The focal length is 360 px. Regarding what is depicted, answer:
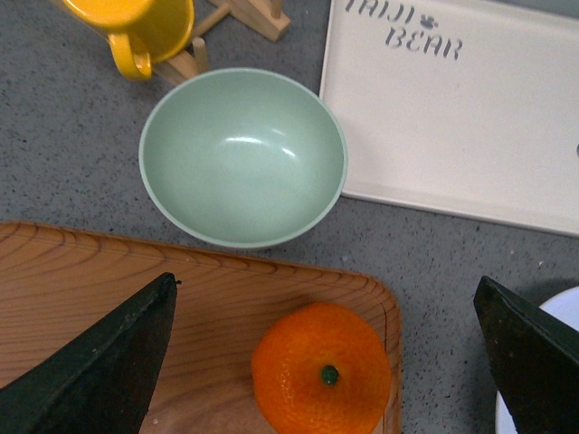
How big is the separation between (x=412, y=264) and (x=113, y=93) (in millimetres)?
285

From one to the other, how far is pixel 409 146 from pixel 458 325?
0.506 feet

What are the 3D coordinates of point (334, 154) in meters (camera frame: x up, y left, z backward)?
(0.048, -0.032, -0.254)

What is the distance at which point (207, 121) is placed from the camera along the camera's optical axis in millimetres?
269

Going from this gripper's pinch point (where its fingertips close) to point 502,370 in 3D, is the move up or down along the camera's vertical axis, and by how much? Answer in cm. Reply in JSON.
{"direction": "down", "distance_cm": 1.8}

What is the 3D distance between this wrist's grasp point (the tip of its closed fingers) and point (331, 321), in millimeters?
91

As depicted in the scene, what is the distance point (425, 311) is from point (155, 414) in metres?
0.195

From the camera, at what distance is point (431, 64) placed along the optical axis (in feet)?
1.189

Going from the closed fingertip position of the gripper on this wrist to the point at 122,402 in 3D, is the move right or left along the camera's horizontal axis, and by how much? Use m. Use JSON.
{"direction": "left", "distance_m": 0.045}

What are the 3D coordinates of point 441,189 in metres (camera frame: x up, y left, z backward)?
(0.028, -0.129, -0.306)

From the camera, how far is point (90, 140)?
0.938ft

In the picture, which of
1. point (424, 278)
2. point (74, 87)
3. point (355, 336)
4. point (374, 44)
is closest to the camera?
point (355, 336)

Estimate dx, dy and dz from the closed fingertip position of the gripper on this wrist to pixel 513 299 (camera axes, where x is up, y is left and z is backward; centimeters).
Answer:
(0.0, -4.5, 1.4)

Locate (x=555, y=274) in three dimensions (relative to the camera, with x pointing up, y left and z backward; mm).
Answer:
(-42, -218, -293)

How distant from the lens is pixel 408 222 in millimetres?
293

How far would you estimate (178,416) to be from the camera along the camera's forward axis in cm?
21.3

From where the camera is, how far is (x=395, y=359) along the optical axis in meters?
0.242

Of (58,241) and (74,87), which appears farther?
(74,87)

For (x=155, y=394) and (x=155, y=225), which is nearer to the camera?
(x=155, y=394)

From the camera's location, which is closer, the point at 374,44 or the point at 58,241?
the point at 58,241

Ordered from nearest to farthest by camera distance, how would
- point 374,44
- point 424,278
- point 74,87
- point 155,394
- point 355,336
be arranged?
1. point 355,336
2. point 155,394
3. point 424,278
4. point 74,87
5. point 374,44

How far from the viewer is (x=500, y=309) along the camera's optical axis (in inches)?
3.49

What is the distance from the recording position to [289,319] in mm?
192

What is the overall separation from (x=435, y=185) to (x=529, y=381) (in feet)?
0.810

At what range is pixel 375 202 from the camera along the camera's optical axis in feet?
0.973

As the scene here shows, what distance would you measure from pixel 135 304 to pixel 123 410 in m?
0.022

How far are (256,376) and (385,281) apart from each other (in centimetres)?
13.0
